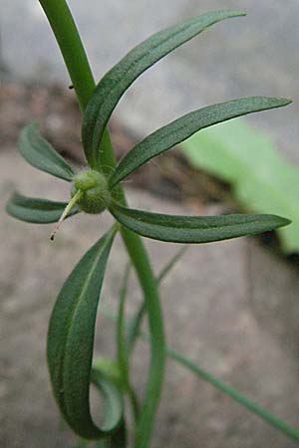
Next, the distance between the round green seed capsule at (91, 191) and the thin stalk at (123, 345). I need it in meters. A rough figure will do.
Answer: approximately 0.03 meters
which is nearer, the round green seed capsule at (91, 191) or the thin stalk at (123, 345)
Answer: the round green seed capsule
